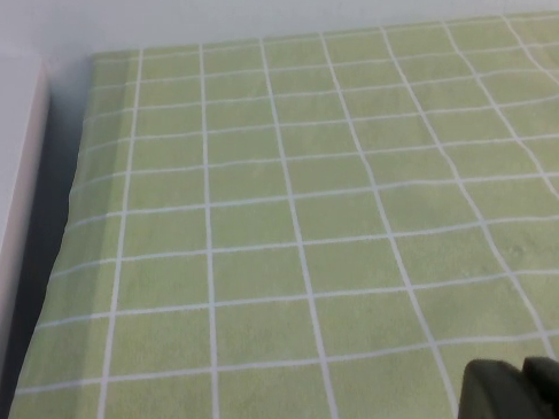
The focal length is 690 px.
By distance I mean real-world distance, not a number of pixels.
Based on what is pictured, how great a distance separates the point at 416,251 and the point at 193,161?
16.5cm

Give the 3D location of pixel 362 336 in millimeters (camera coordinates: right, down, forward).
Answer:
(40, 62, 336)

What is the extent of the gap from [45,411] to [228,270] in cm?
12.0

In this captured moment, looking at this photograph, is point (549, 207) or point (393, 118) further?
point (393, 118)

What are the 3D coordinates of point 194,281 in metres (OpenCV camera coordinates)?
(-0.046, 0.039, 0.370)

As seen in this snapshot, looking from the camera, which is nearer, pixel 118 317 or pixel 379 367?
pixel 379 367

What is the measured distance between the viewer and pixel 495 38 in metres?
0.599

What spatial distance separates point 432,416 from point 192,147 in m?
0.255

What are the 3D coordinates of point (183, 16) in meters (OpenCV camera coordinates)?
(-0.083, -0.165, 0.598)

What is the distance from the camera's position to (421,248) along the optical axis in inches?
15.21

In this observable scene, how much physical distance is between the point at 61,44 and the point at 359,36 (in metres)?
0.259

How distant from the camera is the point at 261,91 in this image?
0.541 metres

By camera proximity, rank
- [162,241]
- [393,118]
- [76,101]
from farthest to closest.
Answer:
[76,101], [393,118], [162,241]

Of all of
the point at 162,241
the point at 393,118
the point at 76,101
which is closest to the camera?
the point at 162,241

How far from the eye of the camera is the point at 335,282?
0.366m

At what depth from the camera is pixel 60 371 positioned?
1.058 ft

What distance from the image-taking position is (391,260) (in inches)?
14.93

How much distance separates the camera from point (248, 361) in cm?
32.5

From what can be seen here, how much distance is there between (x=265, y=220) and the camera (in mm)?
410

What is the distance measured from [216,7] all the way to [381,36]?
14.4cm

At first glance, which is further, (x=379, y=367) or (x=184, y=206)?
(x=184, y=206)

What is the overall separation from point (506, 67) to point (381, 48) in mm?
100

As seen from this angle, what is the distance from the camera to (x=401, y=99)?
0.524 m
